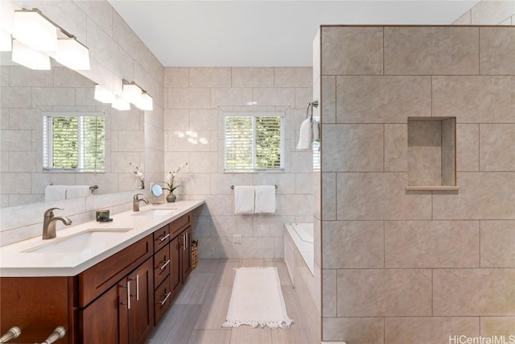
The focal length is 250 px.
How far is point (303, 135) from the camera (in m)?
1.596
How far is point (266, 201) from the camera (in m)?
3.279
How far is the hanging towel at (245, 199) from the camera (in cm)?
328.7
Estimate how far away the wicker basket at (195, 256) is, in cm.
313.9
